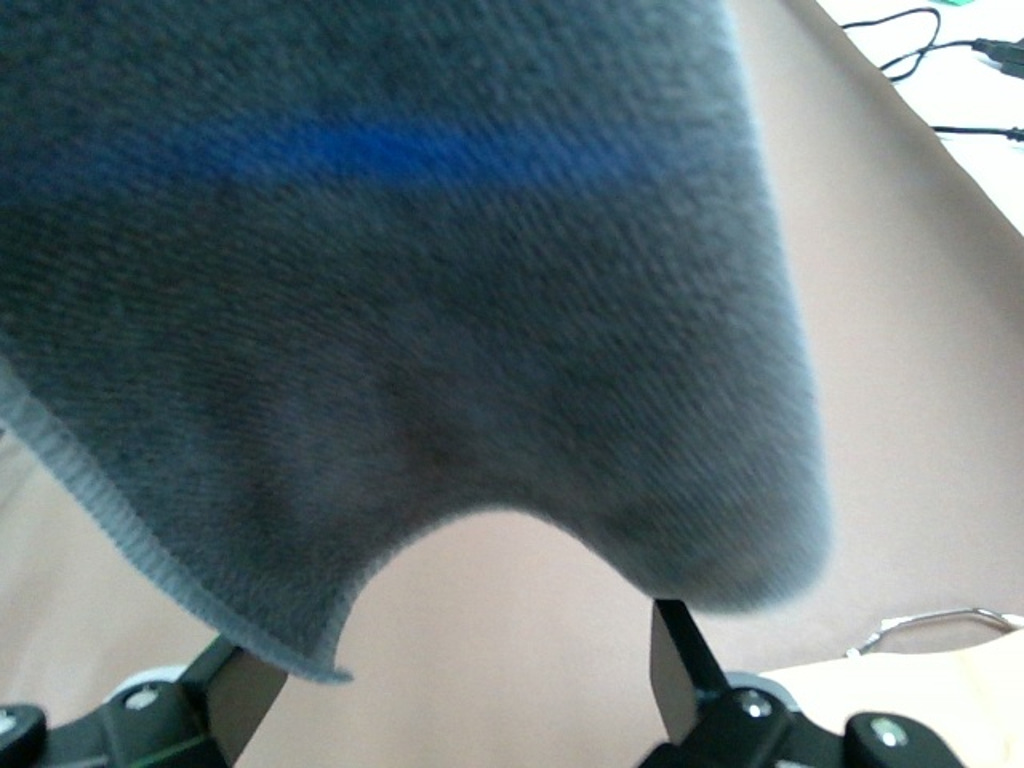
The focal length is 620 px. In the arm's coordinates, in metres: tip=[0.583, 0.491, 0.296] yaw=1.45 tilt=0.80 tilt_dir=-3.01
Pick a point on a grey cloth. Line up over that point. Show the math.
Grey cloth: at (364, 272)
Going straight down, the gripper lands at: (614, 747)
Offset right in the image ≈ 0.003 m
Offset up in the image ≈ 0.040 m
Image right, in the arm's axes = (cos(yaw), sin(yaw)) = (cos(1.45), sin(1.45)) = (0.121, 0.993)
Image up, in the arm's axes = (-sin(yaw), cos(yaw)) = (-0.993, 0.121)
Move = offset right · image right + offset up · image up = 0.003 · (0.121, 0.993) + 0.040 · (-0.993, 0.121) = (-0.039, 0.008) m
Target = tip + move = (0.583, 0.491) + (-0.039, 0.008) = (0.544, 0.499) m
Length of the move = √((-0.039)² + 0.008²) = 0.040 m
Already lined up (within 0.02 m)? 0.040 ≥ 0.02, so no
